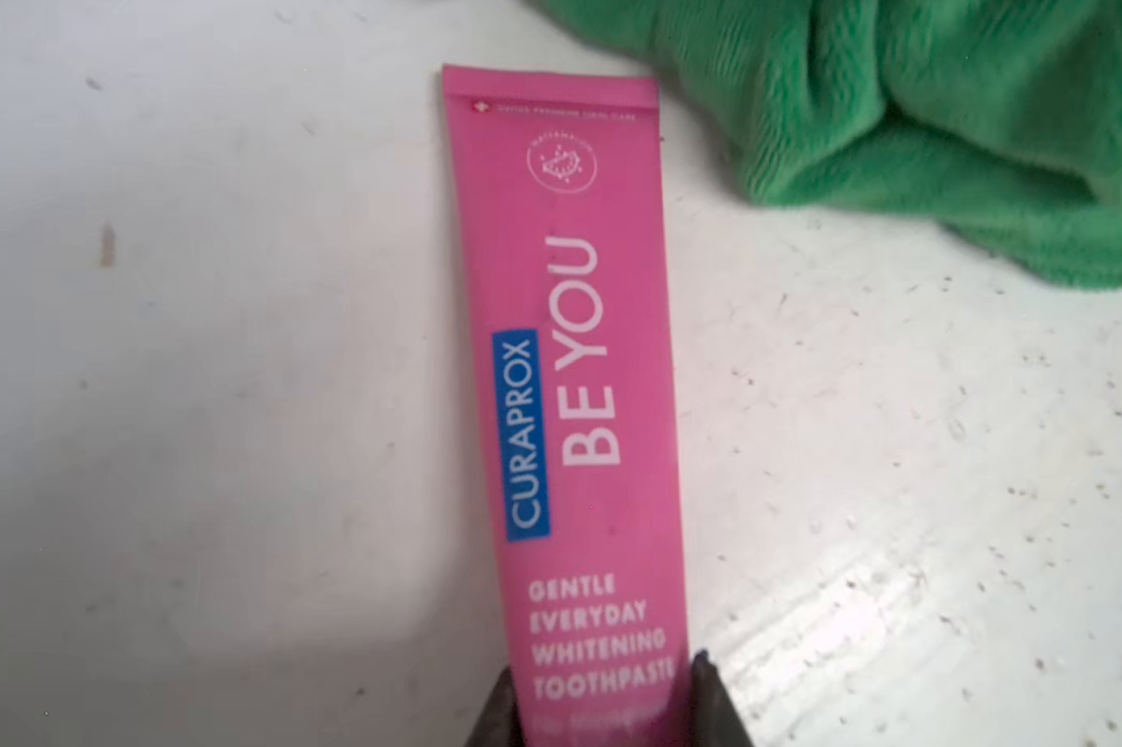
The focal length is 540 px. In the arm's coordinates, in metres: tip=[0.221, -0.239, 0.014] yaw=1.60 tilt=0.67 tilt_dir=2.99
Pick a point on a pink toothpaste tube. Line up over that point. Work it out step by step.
Pink toothpaste tube: at (573, 411)
Spot straight below the gripper: (598, 688)
Error right in the picture ≈ -0.006 m
Error up in the picture ≈ 0.044 m
Picture right, in the arm's axes = (cos(yaw), sin(yaw)) = (cos(1.60), sin(1.60)) = (-0.029, 1.000)
Picture up, in the arm's axes = (-sin(yaw), cos(yaw)) = (-1.000, -0.029)
Move = error right × picture right + error up × picture up = -0.006 × (-0.029, 1.000) + 0.044 × (-1.000, -0.029) = (-0.044, -0.007) m
Target = tip + move = (0.221, -0.239) + (-0.044, -0.007) = (0.177, -0.246) m
Distance to move = √((-0.044)² + (-0.007)²) = 0.045 m
Already lined up (within 0.02 m)? 0.045 ≥ 0.02, so no
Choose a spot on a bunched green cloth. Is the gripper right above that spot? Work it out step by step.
Bunched green cloth: at (999, 119)
Spot straight below the gripper: (598, 688)
Error right in the picture ≈ 0.064 m
Error up in the picture ≈ 0.089 m
Picture right, in the arm's axes = (cos(yaw), sin(yaw)) = (cos(1.60), sin(1.60)) = (-0.029, 1.000)
Picture up, in the arm's axes = (-sin(yaw), cos(yaw)) = (-1.000, -0.029)
Move = error right × picture right + error up × picture up = 0.064 × (-0.029, 1.000) + 0.089 × (-1.000, -0.029) = (-0.091, 0.061) m
Target = tip + move = (0.221, -0.239) + (-0.091, 0.061) = (0.130, -0.178) m
Distance to move = √((-0.091)² + 0.061²) = 0.110 m
Lined up (within 0.02 m)? 0.110 ≥ 0.02, so no
